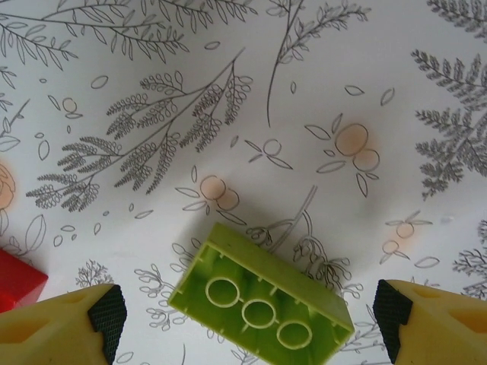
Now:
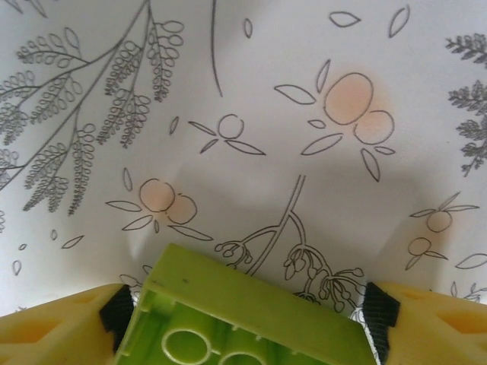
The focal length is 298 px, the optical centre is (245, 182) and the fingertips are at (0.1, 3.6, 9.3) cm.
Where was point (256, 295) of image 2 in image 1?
[273, 266]
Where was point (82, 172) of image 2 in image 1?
[163, 165]
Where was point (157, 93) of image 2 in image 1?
[227, 119]
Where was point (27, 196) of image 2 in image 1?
[120, 176]
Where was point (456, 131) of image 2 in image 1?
[419, 169]
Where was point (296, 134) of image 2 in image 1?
[315, 158]
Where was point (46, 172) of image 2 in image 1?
[137, 162]
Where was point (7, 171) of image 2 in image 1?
[110, 157]
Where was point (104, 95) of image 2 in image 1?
[191, 115]
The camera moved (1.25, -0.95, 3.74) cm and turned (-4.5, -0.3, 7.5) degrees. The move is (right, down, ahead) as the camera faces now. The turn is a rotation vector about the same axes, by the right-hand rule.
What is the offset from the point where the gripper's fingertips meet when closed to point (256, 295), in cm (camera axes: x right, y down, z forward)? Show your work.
Match in image 1: (273, 266)
Lens distortion: small
Without the rotation = (273, 266) rotated by (4.5, 0.3, -7.5) degrees = (283, 237)
Parallax in y = 237 − 295 = -58 px
Pixels from centre = 237 − 182 = 55 px
Depth = (focal length × move down − pixels from centre × move ahead) / parallax = (298 × (-0.95) − 55 × 3.74) / (-58) = (-283.1 − 205.7) / (-58) = -488.8 / (-58) = 8.4 cm
Right of the camera = (x − centre x) × depth / focal length = (256 − 245) × 8.4 / 298 = 0.3 cm
Down from the camera = (y − centre y) × depth / focal length = (295 − 182) × 8.4 / 298 = 3.2 cm
From the fingertips = (right, down, depth) − fingertips = (0.3, 3.2, 8.4) − (0.1, 3.6, 9.3) = (0.2, -0.4, -0.9) cm
Between the fingers? yes
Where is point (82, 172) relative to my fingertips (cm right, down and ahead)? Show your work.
Match in image 1: (163, 165)
Lens distortion: small
Without the rotation = (163, 165) rotated by (4.5, 0.3, -7.5) degrees = (161, 152)
Parallax in x = 161 − 82 = 79 px
Pixels from centre = 161 − 245 = -84 px
Depth = (focal length × move right − pixels from centre × move ahead) / parallax = (298 × 1.25 − (-84) × 3.74) / 79 = (372.5 − (-314.16)) / 79 = 686.66 / 79 = 8.7 cm
Right of the camera = (x − centre x) × depth / focal length = (82 − 245) × 8.7 / 298 = -4.8 cm
Down from the camera = (y − centre y) × depth / focal length = (172 − 182) × 8.7 / 298 = -0.3 cm
From the fingertips = (right, down, depth) − fingertips = (-4.8, -0.3, 8.7) − (0.1, 3.6, 9.3) = (-4.9, -3.9, -0.6) cm
Between the fingers? no
